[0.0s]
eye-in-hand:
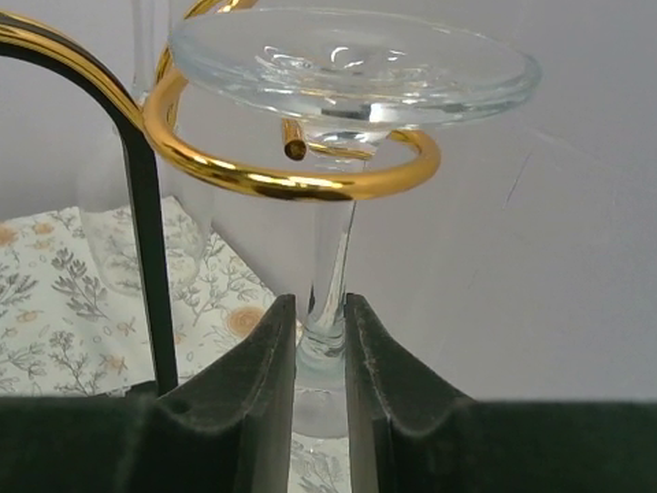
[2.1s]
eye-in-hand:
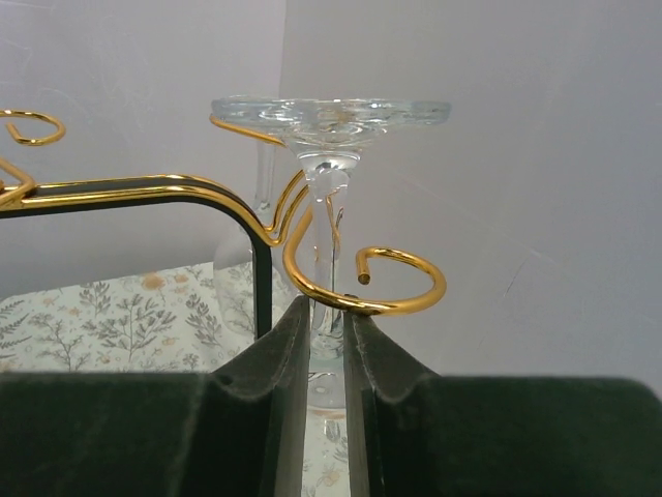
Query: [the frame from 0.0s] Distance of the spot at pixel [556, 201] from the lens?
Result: Estimated at 11.1 inches.
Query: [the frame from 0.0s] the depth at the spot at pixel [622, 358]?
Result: It's 10.8 inches away.
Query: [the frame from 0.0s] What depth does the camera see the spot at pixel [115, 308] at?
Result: About 17.7 inches.
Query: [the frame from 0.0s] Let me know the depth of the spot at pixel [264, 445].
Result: Looks like 2.6 inches.
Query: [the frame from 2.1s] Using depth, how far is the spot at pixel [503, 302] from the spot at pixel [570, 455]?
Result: I get 12.7 inches.
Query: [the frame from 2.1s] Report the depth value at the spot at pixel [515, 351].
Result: Its depth is about 12.8 inches.
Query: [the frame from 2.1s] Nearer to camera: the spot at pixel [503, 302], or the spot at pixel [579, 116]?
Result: Looks like the spot at pixel [579, 116].
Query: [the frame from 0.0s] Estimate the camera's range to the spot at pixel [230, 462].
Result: It's about 1.8 inches away.
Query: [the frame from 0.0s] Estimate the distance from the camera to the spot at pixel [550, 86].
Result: About 10.6 inches from the camera.
